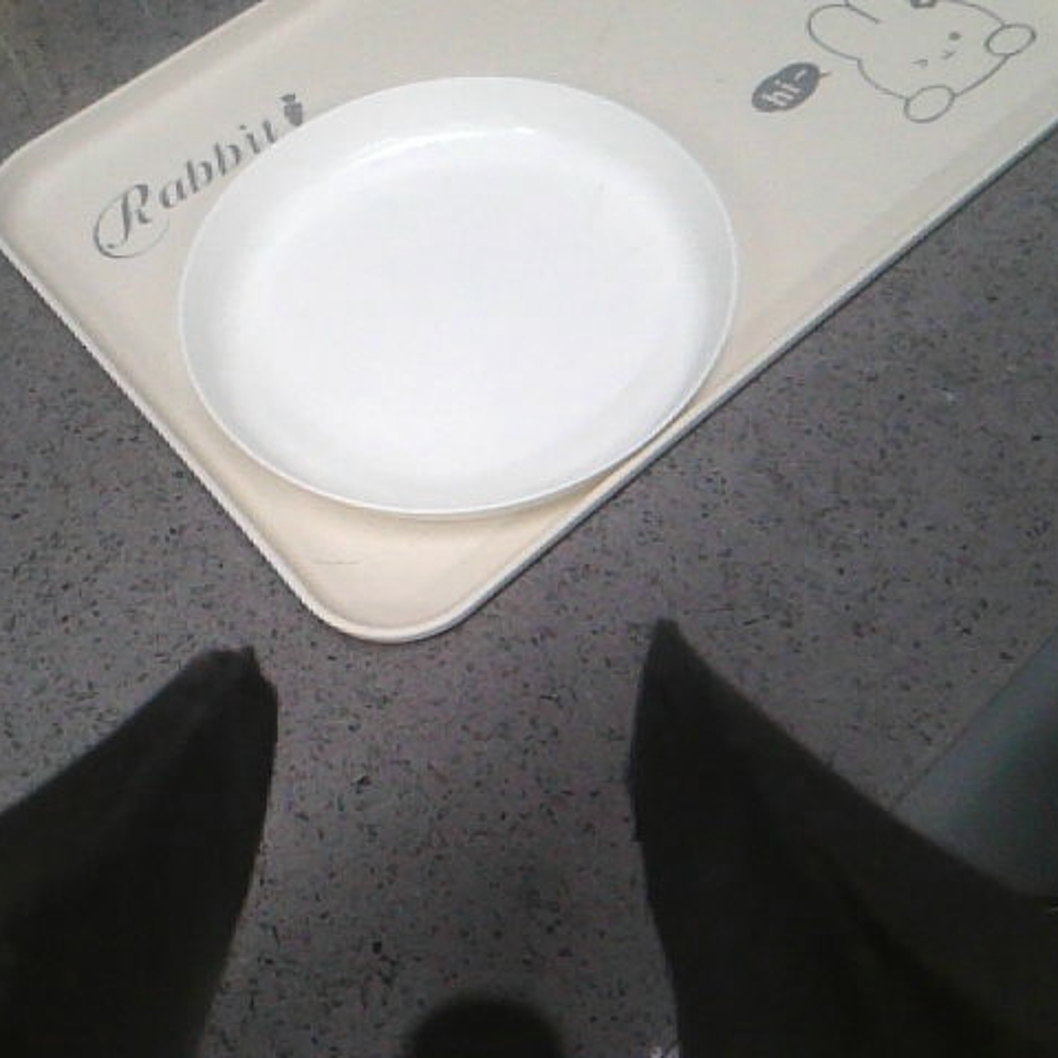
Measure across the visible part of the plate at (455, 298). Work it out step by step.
True span ≈ 18.2 cm
Edge pixels: (181, 297), (735, 297)
Span in the image = 735 - 181 = 554 px
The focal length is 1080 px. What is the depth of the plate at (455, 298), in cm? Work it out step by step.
Depth = focal length * true span / span in the image = 1080 * 18.2 / 554 = 35.5 cm
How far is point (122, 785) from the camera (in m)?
0.09
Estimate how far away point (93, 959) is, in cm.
7.7
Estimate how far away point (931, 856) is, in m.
0.08
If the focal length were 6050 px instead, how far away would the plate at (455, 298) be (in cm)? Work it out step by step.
Depth = focal length * true span / span in the image = 6050 * 18.2 / 554 = 198.8 cm
